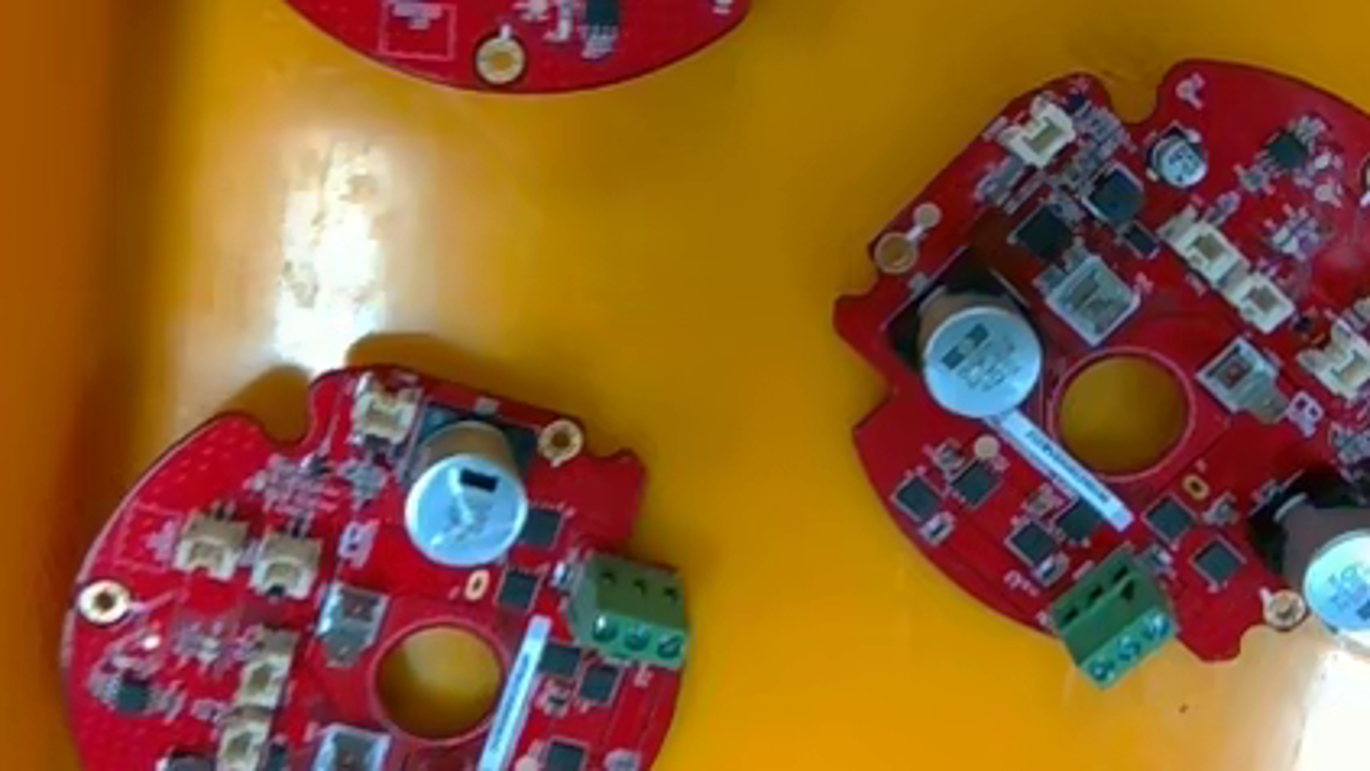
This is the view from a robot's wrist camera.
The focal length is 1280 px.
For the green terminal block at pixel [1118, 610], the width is 1.7 centimetres.
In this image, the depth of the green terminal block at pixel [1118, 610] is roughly 18.7 centimetres.
